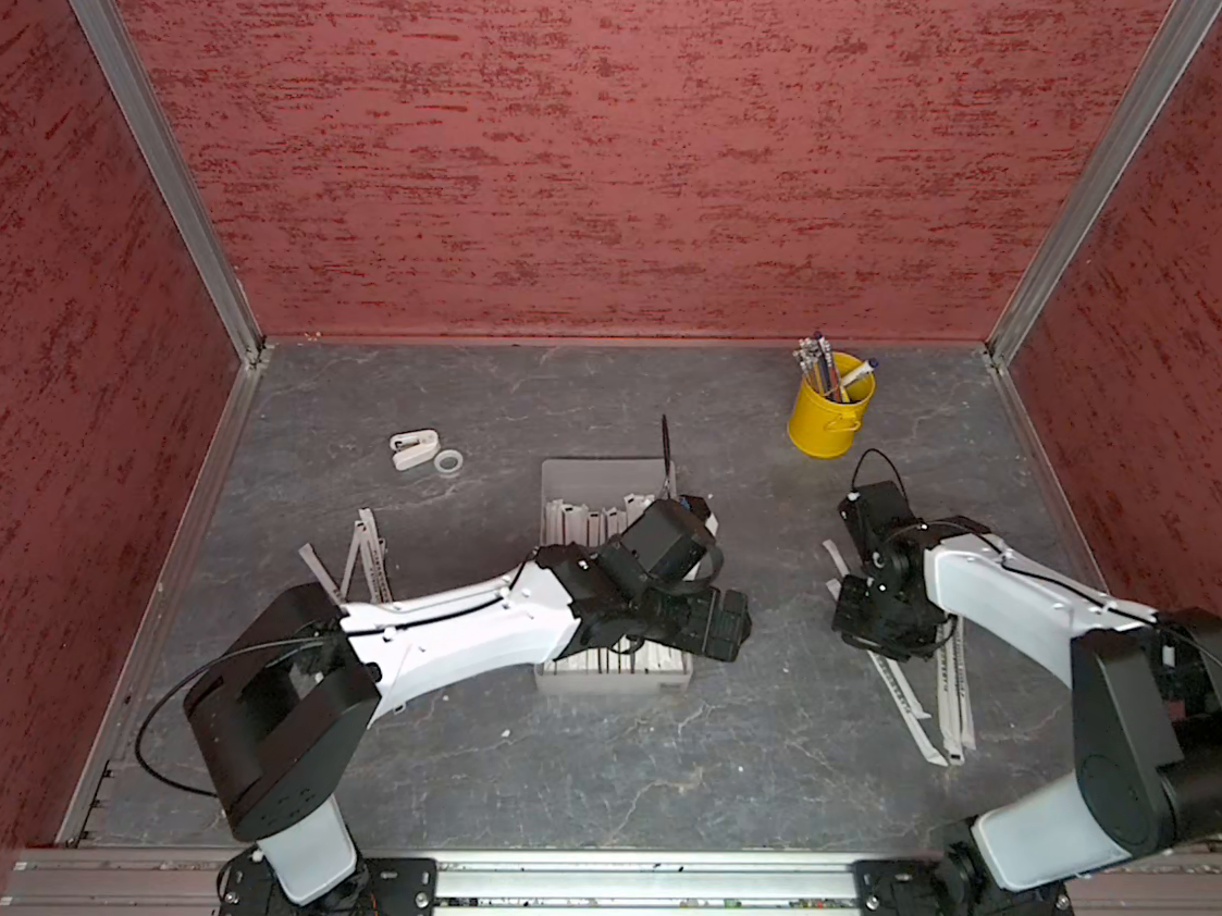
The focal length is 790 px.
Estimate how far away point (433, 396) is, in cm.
117.1
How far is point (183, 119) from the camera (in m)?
0.979
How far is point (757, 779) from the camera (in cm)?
83.0
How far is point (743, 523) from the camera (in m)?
1.029
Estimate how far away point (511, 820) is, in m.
0.803
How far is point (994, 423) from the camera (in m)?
1.147
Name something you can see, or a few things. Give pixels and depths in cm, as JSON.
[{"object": "yellow pen holder cup", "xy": [822, 426], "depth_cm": 105.1}, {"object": "aluminium front rail", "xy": [1213, 900], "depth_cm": 77.5}, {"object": "pens in yellow cup", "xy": [813, 351], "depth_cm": 97.8}]
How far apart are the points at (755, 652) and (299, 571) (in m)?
0.564
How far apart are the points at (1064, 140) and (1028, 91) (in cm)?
9.9
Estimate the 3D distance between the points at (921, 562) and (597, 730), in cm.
40.4
